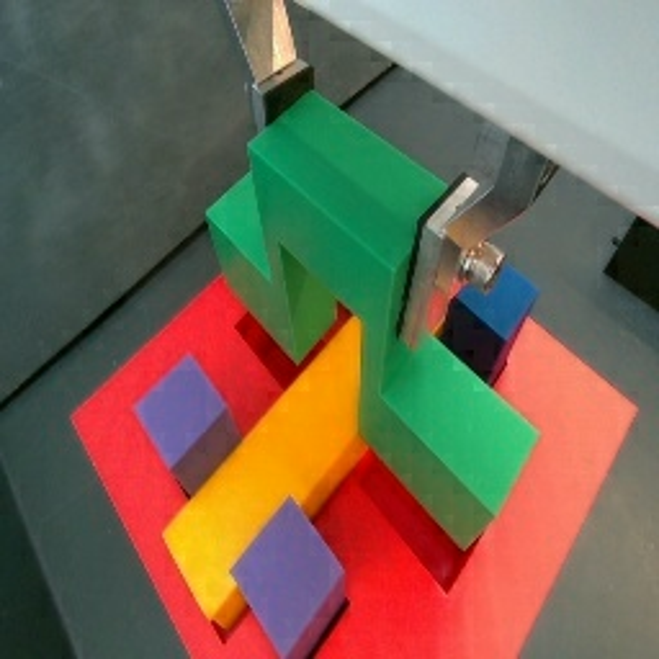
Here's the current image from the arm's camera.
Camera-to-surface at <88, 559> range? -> 9.9 inches
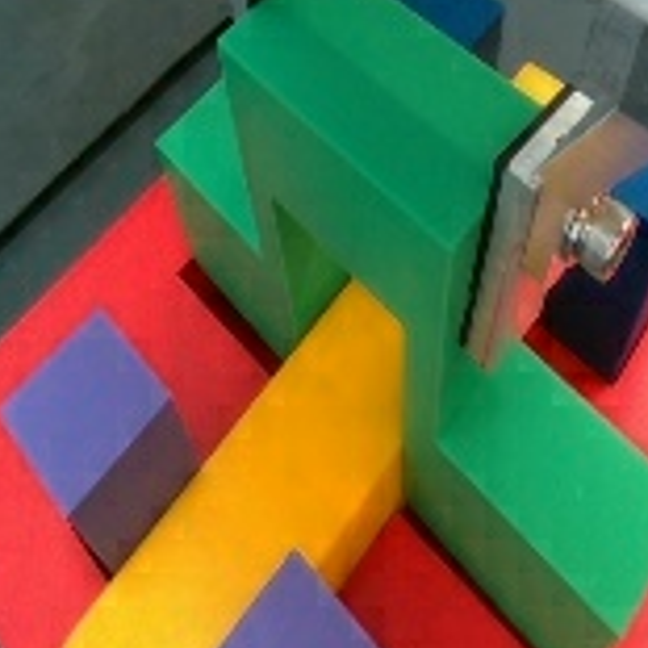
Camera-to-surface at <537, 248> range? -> 4.5 inches
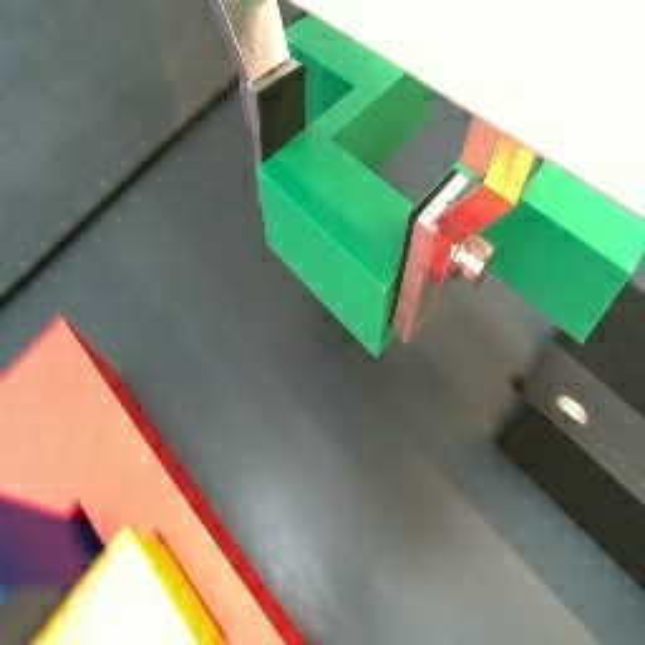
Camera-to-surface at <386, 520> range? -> 7.8 inches
